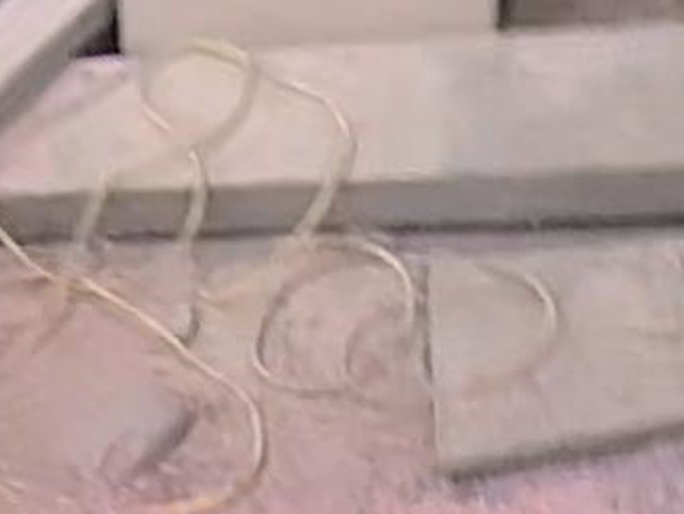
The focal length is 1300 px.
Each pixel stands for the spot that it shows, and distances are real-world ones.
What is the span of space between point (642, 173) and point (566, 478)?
334mm

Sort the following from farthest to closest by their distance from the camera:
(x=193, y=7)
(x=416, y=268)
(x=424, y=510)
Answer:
(x=193, y=7) > (x=416, y=268) > (x=424, y=510)

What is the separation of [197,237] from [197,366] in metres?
0.154

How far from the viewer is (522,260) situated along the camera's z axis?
1.190 metres

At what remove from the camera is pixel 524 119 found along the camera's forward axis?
4.101 ft

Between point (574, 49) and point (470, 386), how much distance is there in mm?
431

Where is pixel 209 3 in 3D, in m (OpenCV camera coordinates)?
(-0.151, -0.292, 1.511)

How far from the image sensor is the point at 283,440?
3.541 ft

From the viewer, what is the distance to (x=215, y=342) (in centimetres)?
118.0

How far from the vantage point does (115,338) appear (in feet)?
3.976

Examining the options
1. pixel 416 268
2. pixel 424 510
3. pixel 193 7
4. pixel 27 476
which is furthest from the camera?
pixel 193 7

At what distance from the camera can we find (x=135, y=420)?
1113 mm

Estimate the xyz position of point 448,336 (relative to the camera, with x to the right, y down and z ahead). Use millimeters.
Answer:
(92, 69, 1124)

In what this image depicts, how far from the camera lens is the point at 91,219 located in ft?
4.230

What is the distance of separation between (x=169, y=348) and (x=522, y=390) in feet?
1.107

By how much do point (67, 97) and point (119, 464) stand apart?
1.594 feet

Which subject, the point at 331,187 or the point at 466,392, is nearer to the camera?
the point at 466,392

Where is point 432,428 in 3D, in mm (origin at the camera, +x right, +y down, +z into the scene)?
(73, 140, 1051)

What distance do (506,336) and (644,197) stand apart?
8.08 inches

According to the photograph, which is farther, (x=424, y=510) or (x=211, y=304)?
(x=211, y=304)

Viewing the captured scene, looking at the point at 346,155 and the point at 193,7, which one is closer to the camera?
the point at 346,155

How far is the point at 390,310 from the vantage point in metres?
1.170

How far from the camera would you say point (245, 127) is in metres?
1.314
